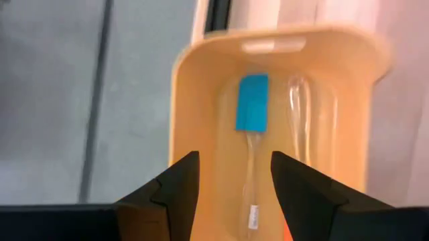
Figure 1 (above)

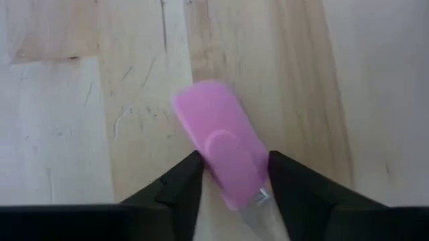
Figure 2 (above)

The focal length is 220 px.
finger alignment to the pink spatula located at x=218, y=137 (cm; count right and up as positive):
[-0.9, 1.5]
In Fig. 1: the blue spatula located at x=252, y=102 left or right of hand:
right
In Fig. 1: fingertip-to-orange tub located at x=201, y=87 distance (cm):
10.0
